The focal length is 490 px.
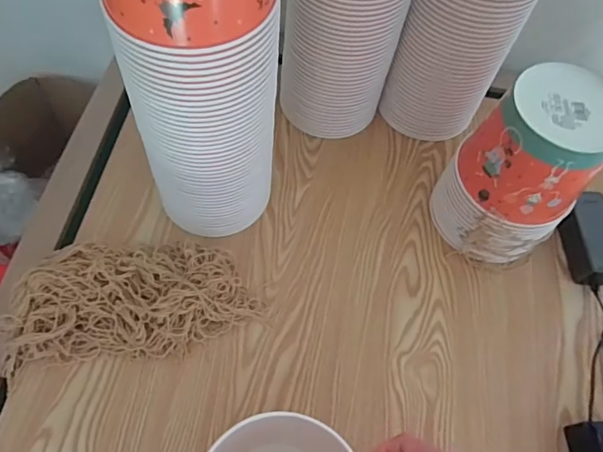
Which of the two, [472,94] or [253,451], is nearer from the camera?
[253,451]

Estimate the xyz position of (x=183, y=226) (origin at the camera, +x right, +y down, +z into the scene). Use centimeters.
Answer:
(-16.9, 0.0, 69.8)

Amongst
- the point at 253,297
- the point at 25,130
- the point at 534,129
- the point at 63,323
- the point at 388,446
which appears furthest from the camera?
the point at 25,130

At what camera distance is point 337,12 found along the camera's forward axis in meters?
0.627

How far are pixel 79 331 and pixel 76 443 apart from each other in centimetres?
13.0

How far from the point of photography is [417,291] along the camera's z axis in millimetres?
695

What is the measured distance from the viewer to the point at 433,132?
0.822 metres

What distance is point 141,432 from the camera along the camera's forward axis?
1.905ft

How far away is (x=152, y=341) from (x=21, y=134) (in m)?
0.833

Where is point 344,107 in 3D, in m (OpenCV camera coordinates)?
(0.064, -0.177, 0.745)

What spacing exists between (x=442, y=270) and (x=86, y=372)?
49.3 centimetres

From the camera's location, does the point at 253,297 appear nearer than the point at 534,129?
No

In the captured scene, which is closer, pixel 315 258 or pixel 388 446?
pixel 388 446

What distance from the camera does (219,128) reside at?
0.516 meters

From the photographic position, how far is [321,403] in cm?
61.1

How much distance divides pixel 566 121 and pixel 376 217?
0.282 m

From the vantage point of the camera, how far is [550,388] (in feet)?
2.124

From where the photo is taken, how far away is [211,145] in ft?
1.760

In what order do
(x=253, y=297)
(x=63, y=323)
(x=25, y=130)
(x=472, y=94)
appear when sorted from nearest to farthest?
(x=63, y=323) < (x=253, y=297) < (x=472, y=94) < (x=25, y=130)

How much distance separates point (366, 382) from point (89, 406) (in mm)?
343

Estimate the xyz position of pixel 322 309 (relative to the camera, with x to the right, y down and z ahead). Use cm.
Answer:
(2.9, 11.3, 67.1)

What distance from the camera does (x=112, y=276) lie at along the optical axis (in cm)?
60.3

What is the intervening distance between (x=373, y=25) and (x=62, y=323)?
540 mm
